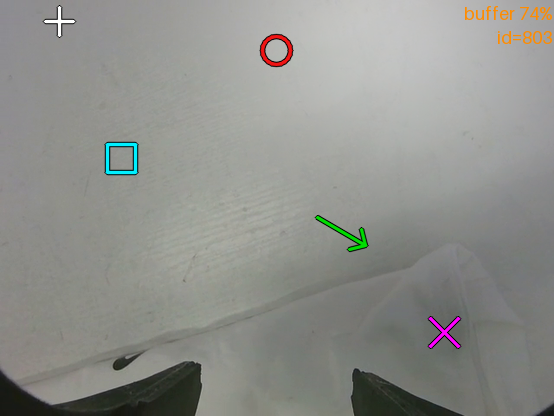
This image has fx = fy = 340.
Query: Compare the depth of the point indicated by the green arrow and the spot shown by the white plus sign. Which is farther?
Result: The spot shown by the white plus sign lies farther out.
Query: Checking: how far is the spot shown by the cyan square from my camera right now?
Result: About 22 cm from the camera.
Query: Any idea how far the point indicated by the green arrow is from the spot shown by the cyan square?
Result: About 16 cm apart.
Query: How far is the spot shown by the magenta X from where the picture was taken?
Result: Estimated at 19 cm.
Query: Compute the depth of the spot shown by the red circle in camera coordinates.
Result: It's 21 cm away.
